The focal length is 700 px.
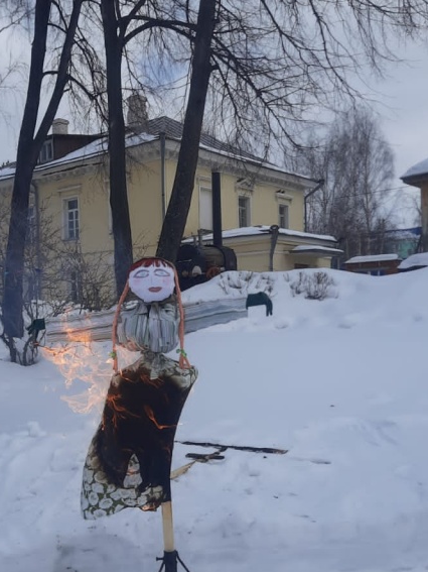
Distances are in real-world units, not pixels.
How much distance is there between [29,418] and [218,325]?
163 inches

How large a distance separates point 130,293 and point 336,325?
260 inches

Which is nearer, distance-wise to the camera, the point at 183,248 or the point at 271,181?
the point at 183,248

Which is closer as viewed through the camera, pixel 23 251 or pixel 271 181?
pixel 23 251

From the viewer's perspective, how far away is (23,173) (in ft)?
40.4

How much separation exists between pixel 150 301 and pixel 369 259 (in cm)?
2761

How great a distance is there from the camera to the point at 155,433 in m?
3.85

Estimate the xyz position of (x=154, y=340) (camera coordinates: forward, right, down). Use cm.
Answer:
(393, -33, 31)

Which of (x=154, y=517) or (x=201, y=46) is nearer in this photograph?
(x=154, y=517)

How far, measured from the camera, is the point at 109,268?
46.5 ft

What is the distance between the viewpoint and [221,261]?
796 inches

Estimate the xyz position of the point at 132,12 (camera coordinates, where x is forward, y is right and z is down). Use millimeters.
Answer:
(12523, -1435, -4725)

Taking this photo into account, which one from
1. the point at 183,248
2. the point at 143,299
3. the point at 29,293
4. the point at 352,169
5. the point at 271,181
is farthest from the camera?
the point at 352,169

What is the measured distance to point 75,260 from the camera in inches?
486

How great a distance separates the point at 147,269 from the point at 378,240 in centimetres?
4458

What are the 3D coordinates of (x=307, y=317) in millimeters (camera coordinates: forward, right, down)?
(10619, 1380, 474)

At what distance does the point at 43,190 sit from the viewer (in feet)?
96.1

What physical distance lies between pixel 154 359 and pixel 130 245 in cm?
863

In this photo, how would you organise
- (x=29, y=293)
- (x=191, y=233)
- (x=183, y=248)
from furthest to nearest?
(x=191, y=233)
(x=183, y=248)
(x=29, y=293)

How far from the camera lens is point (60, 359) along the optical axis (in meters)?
6.07

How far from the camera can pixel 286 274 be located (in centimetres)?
1304

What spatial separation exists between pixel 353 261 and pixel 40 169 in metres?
13.4

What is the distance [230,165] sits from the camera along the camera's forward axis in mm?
20681
